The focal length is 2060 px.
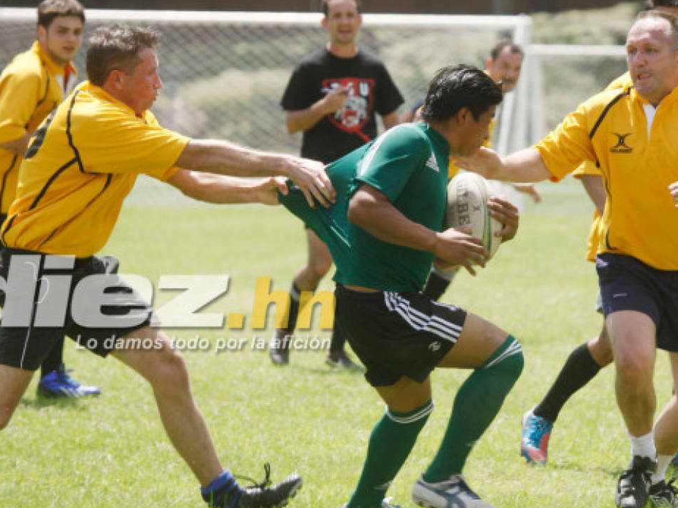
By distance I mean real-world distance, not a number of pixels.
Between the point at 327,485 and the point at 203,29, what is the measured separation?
29.1 metres

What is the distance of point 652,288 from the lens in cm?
961

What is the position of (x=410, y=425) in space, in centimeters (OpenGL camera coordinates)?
(31, -75, -899)

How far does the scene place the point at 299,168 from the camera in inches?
336

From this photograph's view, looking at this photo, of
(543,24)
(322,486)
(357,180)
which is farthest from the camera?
(543,24)

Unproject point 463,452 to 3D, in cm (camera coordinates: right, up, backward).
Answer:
(53, -85, -881)

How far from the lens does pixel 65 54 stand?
13.6m

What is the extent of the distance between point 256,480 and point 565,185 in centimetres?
3404

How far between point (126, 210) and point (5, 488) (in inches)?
1033

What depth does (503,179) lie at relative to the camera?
400 inches

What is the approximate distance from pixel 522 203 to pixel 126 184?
88.1 ft

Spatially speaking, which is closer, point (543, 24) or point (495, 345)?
point (495, 345)

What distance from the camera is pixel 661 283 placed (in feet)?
31.5

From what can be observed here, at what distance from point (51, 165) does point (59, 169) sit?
47 millimetres

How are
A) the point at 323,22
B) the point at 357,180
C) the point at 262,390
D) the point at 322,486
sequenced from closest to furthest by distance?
the point at 357,180
the point at 322,486
the point at 262,390
the point at 323,22

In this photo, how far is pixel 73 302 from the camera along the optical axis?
9327mm

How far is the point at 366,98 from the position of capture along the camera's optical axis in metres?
16.6

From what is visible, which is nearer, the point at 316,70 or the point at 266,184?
the point at 266,184

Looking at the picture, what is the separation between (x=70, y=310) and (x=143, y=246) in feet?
62.7

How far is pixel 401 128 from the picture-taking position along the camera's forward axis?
331 inches

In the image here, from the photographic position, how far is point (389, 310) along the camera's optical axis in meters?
8.52

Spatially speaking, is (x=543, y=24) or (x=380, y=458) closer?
(x=380, y=458)

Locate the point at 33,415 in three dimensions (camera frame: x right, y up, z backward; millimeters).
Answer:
(-1911, -1013, -12872)
